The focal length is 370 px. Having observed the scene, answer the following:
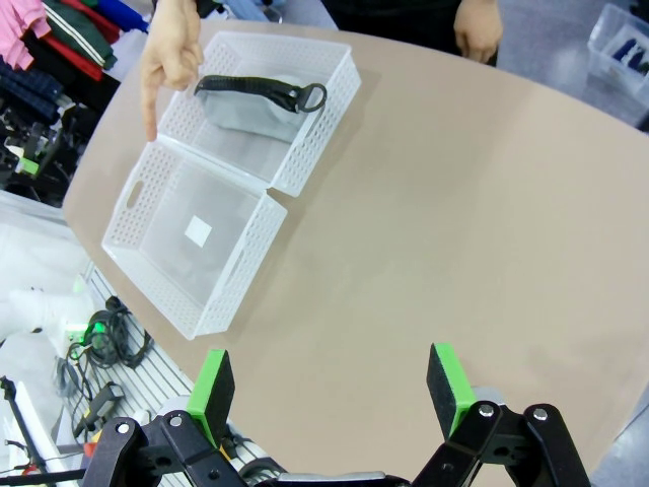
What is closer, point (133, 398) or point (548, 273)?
point (548, 273)

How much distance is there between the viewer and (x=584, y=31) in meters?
1.143

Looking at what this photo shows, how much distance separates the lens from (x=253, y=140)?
0.551 m

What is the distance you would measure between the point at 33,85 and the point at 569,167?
6.473 feet

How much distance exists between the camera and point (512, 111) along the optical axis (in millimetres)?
391

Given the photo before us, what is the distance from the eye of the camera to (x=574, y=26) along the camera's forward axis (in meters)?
1.166

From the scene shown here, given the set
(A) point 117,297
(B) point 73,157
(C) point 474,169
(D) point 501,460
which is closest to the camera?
(D) point 501,460

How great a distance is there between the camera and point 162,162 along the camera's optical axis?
0.588 meters

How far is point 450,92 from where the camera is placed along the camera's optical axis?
429 millimetres

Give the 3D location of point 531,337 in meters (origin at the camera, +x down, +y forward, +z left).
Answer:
(0.092, 0.340, -0.219)

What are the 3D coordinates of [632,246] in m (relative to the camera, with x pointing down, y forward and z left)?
(-0.005, 0.304, -0.338)

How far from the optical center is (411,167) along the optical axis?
43.5 cm

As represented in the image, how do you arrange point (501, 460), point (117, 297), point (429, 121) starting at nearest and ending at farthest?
point (501, 460)
point (429, 121)
point (117, 297)

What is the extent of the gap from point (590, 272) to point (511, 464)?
0.333 metres

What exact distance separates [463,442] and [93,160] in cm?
97.9

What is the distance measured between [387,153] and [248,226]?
19.5 centimetres

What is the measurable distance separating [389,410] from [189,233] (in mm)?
403

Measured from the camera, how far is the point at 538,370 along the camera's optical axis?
33.0 centimetres

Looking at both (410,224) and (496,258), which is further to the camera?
(410,224)

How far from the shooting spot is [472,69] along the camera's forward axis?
422mm

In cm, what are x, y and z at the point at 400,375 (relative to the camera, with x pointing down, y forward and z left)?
(14.1, 39.4, -8.5)

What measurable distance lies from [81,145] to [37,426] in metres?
2.649

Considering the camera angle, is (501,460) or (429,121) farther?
(429,121)
